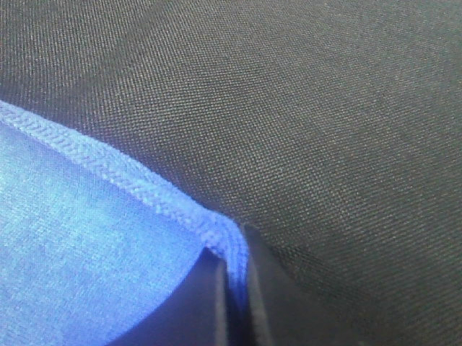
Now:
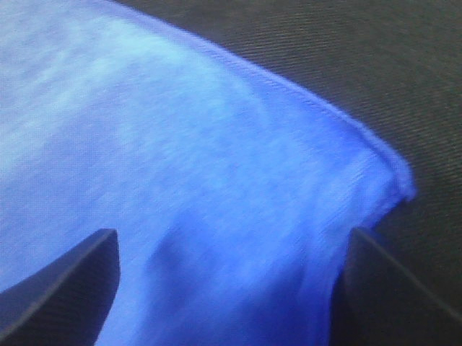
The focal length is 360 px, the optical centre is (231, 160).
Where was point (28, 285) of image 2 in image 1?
on the gripper
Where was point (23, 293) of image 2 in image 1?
on the gripper
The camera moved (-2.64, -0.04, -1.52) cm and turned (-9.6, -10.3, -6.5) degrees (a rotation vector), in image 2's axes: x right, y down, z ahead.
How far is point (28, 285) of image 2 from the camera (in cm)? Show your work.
Same point in image 1: it moves with the camera, so can't triangulate
Estimated depth ~ 8.1 cm
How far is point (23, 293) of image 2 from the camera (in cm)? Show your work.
Same point in image 1: it moves with the camera, so can't triangulate
Estimated depth ~ 7.7 cm
